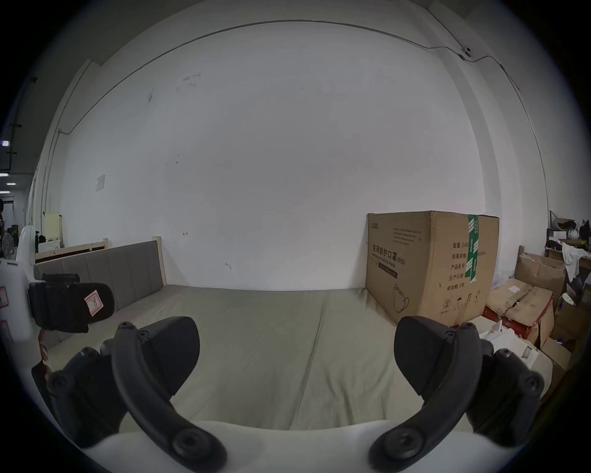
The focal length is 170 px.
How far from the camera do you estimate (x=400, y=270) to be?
67.0 centimetres

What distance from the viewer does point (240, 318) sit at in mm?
752

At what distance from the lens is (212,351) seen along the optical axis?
494 millimetres

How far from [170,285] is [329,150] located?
1513 mm

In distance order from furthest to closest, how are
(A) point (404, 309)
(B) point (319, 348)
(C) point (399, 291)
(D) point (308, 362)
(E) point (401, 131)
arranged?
1. (E) point (401, 131)
2. (C) point (399, 291)
3. (A) point (404, 309)
4. (B) point (319, 348)
5. (D) point (308, 362)

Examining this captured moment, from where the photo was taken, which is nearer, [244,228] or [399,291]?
[399,291]

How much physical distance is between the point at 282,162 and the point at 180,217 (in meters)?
0.826

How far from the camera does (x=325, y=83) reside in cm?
95.8

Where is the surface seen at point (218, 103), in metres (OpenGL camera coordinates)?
(-0.585, 1.014, -0.994)

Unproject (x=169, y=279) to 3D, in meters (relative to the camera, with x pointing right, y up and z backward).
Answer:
(-1.012, -0.339, -1.138)

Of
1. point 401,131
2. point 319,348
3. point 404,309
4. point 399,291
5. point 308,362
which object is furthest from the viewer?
point 401,131

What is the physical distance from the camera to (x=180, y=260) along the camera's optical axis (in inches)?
44.16

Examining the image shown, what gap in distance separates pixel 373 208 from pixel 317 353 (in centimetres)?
91.5

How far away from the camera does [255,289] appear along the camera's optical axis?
1.128 meters

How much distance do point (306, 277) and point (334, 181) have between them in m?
0.642

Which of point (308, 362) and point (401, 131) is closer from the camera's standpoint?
point (308, 362)

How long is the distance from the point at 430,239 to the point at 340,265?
670 millimetres

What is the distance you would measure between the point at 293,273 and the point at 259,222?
1.293ft

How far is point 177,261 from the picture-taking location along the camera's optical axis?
1123 millimetres

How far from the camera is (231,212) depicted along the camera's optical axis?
1.083 metres

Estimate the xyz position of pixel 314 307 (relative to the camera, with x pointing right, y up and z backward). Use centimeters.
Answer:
(9.9, -37.1, -86.2)

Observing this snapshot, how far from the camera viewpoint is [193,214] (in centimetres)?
108.7
